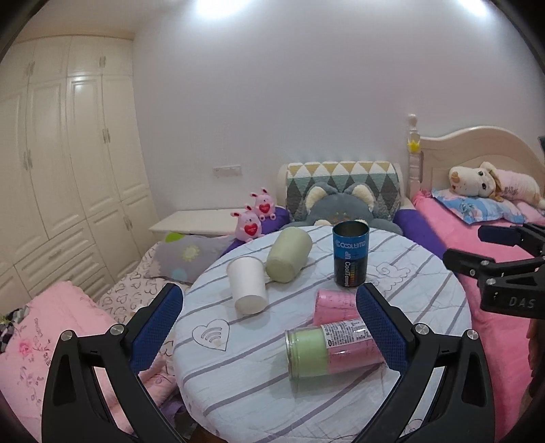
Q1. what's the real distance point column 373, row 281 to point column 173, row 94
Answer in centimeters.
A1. 185.4 cm

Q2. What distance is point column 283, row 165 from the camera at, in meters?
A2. 1.300 m

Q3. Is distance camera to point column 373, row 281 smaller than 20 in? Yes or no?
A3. Yes

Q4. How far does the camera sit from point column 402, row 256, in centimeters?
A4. 39.8 cm

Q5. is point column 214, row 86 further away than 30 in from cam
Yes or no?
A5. Yes

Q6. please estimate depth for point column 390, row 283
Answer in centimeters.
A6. 33.6 cm

